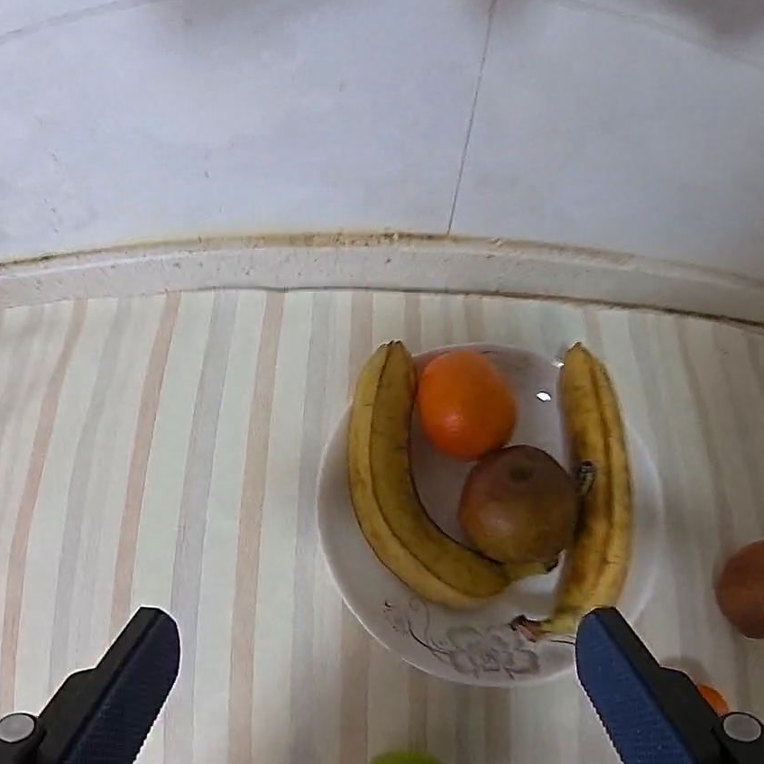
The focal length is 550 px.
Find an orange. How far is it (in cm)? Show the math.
Location: (463, 397)
Opposite edges: (441, 355), (487, 452)
Span in the image = sqrt((487 - 441)^2 + (452 - 355)^2) = 107 px
True span: about 6.0 cm
Depth = focal length * true span / span in the image = 550 * 6.0 / 107 = 30.8 cm
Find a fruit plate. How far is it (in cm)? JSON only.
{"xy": [468, 645], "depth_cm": 29.2}
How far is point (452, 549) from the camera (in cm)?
29.2
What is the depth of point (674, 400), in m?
0.375
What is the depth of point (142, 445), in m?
0.345
